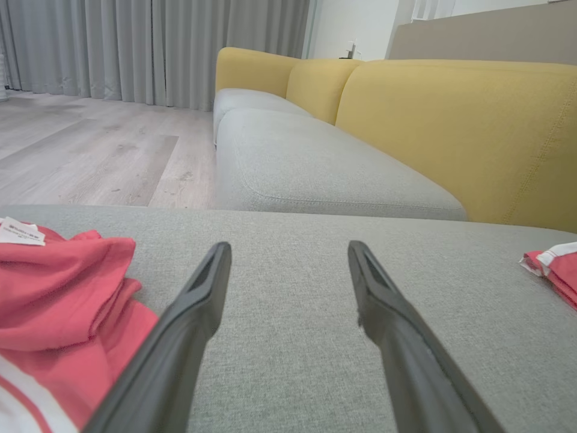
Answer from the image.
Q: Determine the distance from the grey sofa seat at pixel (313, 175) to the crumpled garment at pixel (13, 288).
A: 54 centimeters
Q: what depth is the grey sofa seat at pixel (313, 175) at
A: 64 centimeters
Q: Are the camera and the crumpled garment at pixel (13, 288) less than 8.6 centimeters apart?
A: no
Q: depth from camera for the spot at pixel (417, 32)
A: 148 centimeters
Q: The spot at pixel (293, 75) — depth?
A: 246 centimeters
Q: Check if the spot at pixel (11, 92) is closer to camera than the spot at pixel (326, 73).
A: no
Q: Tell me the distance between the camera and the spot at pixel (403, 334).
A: 7 centimeters
